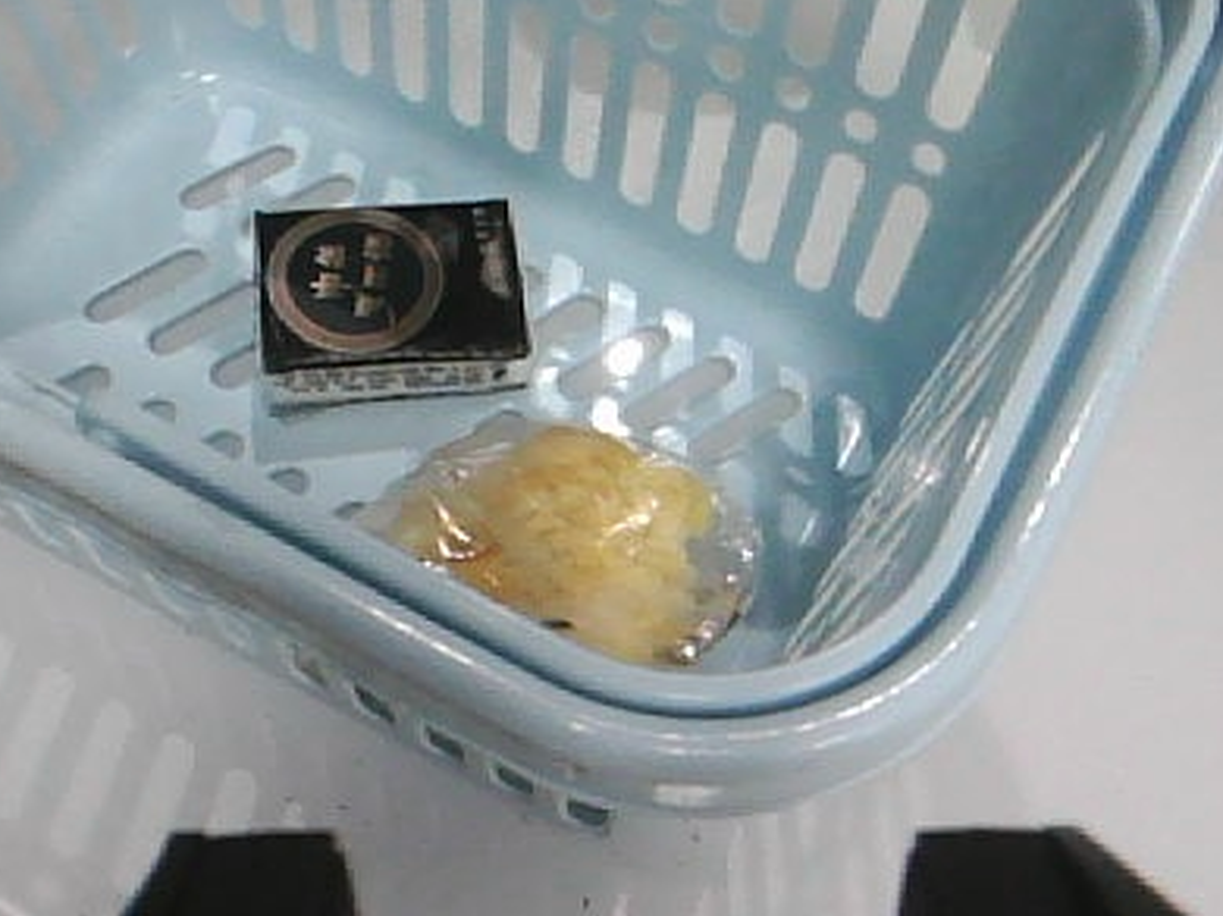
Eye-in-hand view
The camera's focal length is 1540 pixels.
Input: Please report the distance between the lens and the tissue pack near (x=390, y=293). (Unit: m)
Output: 0.429m.
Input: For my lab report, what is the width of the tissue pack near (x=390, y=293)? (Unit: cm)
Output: 7.4cm.
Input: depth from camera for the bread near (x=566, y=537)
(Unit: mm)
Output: 369mm.
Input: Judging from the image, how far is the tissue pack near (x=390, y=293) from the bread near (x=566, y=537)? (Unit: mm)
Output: 103mm.
